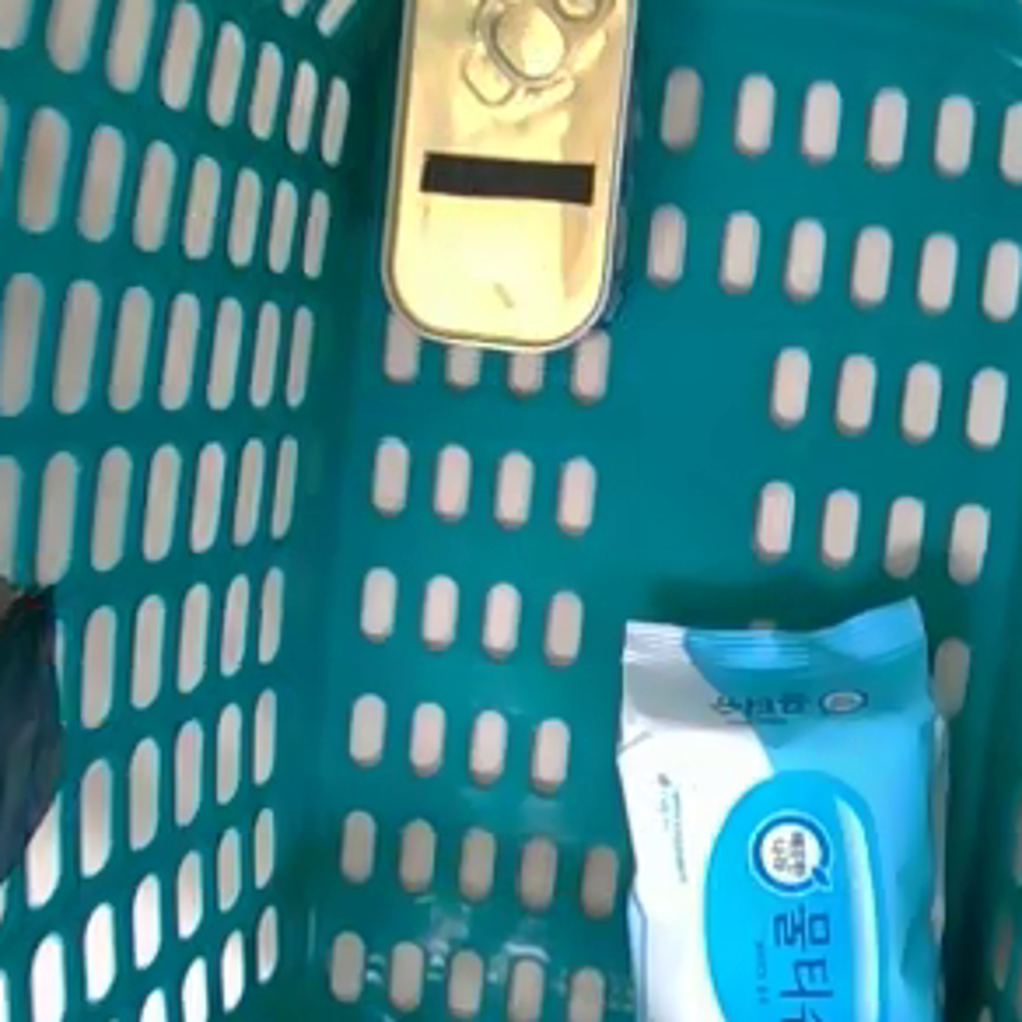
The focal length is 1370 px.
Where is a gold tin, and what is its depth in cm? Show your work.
Position in the image: (509, 148)
Edge pixels: (392, 127), (626, 147)
Span in the image = √((626 − 392)² + (147 − 127)²) = 235 px
Actual span ≈ 5.8 cm
Distance = focal length × actual span / span in the image = 1370 × 5.8 / 235 = 33.8 cm
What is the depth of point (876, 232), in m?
0.374
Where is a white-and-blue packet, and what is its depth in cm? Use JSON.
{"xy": [789, 901], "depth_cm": 33.4}
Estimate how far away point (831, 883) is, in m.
0.333
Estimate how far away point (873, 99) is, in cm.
37.1
